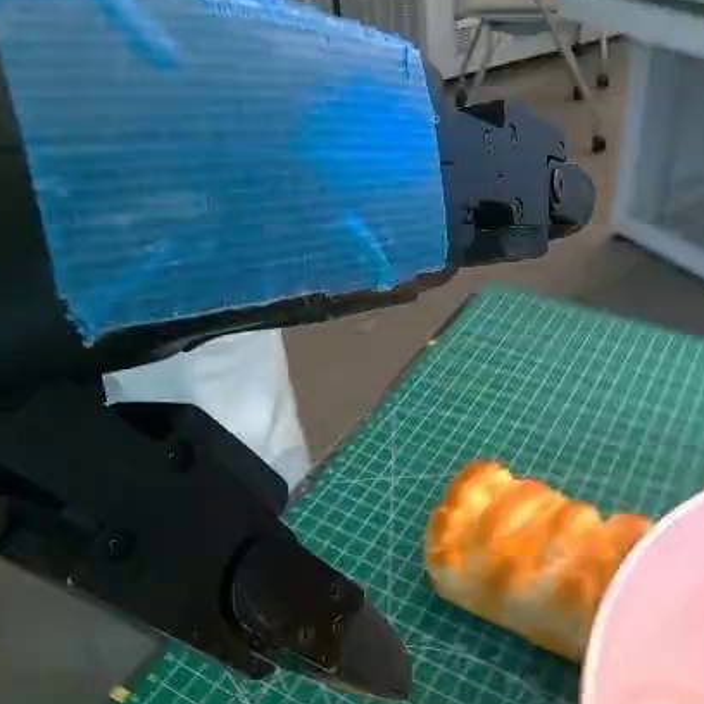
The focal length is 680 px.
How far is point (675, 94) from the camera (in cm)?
164.2
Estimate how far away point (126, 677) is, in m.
0.278
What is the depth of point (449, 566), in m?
0.282
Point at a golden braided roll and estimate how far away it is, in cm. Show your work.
Position in the image: (520, 554)
Opposite edges: (492, 620), (555, 491)
Size in the image = √((555 − 492)² + (620 − 491)²) = 144 px
Physical size ≈ 6.0 cm
Depth = focal length × physical size / size in the image = 680 × 6.0 / 144 = 28.3 cm
